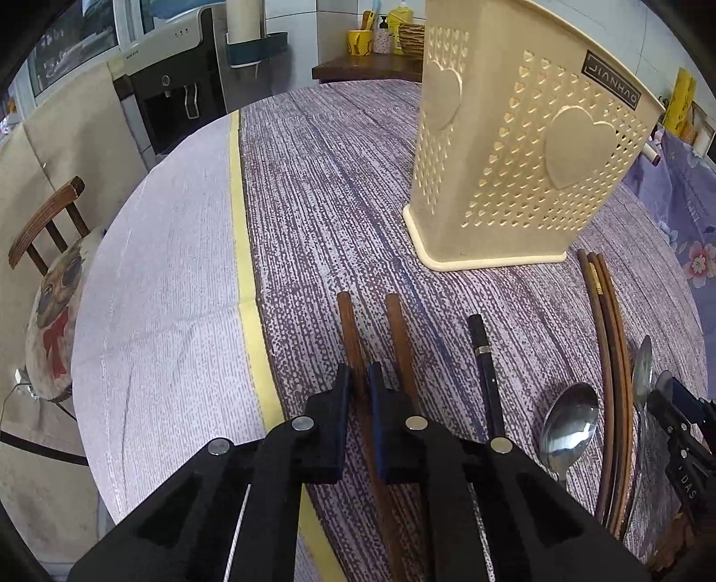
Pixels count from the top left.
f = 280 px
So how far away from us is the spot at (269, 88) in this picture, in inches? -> Roughly 24.8in
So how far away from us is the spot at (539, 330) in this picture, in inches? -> Roughly 5.6in
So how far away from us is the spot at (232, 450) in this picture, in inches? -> Roughly 2.5in
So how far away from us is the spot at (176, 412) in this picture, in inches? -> Roughly 4.4in
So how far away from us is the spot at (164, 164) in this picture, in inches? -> Roughly 9.5in
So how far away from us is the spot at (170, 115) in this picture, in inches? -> Roughly 19.7in
